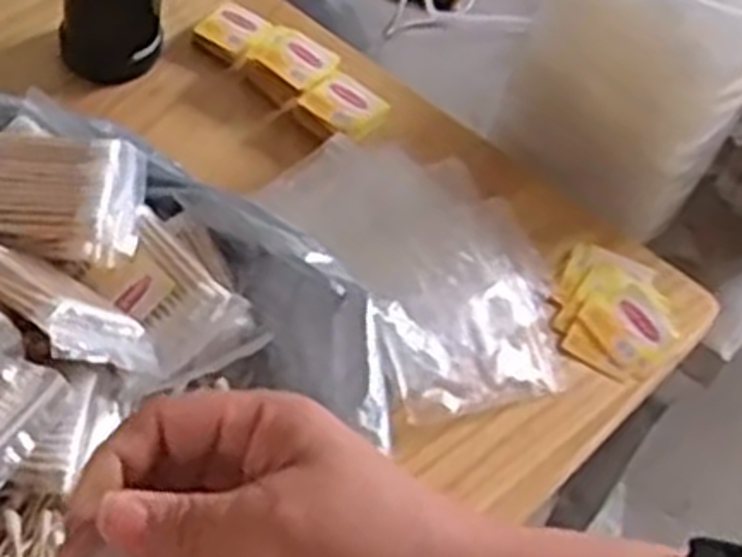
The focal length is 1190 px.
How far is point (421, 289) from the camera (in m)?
0.656
